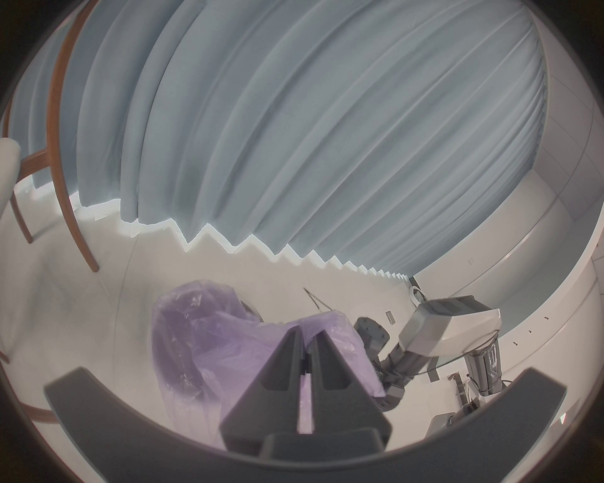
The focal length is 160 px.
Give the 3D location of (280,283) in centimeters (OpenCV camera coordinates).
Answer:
(-10.0, 19.2, 74.2)

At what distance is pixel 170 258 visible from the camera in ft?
1.57

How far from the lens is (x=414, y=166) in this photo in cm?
64.1

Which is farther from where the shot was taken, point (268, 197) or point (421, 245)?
point (421, 245)

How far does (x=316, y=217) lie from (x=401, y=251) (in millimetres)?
1009

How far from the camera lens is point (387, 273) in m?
1.71

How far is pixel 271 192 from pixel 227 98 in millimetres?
312

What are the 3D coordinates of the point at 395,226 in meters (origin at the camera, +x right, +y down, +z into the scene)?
(0.603, -0.100, 0.952)

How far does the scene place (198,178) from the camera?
1.306 feet

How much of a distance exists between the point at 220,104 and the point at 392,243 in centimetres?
128.0

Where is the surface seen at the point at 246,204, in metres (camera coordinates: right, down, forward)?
(-0.199, -0.136, 0.558)

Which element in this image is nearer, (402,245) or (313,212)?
(313,212)

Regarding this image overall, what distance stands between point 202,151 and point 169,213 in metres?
0.30

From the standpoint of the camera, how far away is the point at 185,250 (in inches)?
21.16

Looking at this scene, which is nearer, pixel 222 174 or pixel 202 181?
pixel 202 181

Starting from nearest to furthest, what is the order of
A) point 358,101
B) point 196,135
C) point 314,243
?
point 196,135 < point 358,101 < point 314,243

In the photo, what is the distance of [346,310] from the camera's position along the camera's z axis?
0.93m

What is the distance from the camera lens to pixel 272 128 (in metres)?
0.41

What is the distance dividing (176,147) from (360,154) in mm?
572

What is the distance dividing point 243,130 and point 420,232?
54.31 inches

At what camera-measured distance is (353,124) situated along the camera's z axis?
1.502 ft

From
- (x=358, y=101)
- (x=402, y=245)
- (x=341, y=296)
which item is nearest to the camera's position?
(x=358, y=101)

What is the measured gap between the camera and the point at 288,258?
889 millimetres
